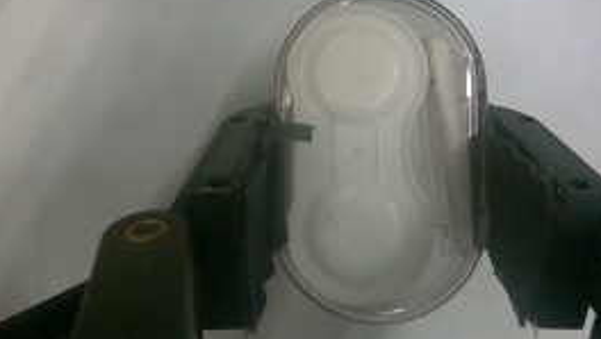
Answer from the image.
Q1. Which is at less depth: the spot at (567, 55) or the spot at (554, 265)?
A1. spot at (554, 265)

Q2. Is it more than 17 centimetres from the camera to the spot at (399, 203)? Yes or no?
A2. No

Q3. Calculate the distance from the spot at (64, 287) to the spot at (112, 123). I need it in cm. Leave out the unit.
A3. 4.7

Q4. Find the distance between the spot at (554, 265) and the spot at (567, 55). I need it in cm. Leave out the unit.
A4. 9.5

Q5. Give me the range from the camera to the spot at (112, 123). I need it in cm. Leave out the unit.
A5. 14.5

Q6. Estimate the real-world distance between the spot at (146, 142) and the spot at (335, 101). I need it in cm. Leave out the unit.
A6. 8.2

